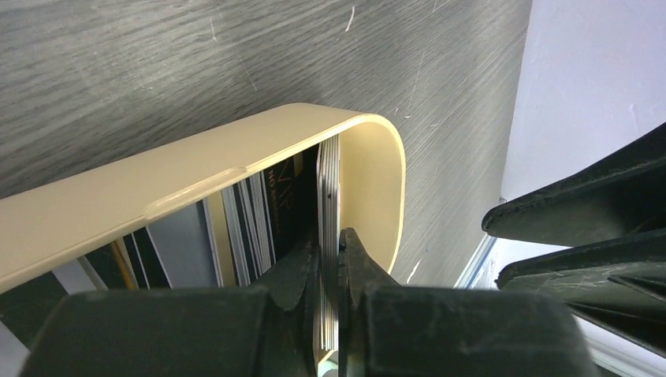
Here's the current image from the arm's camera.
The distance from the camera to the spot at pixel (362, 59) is 7.0 inches.
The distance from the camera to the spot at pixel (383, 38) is 7.3 inches.
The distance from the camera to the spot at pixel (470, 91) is 12.3 inches.
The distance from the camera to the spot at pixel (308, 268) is 3.6 inches.
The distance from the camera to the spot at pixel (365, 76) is 7.2 inches.
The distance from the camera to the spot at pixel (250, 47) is 4.9 inches.
